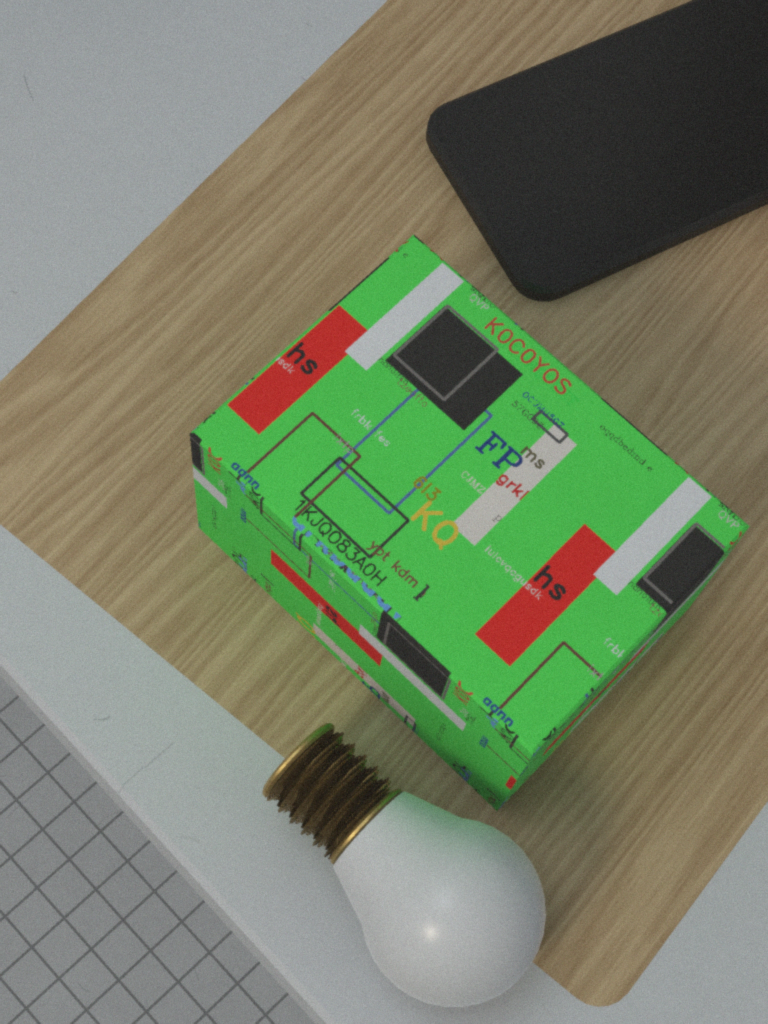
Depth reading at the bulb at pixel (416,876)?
41.0 cm
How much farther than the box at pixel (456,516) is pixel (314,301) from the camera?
9.3 cm
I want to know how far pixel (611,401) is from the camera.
50.5 cm
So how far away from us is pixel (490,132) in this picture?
52.6 cm
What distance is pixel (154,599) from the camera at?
47.4 cm
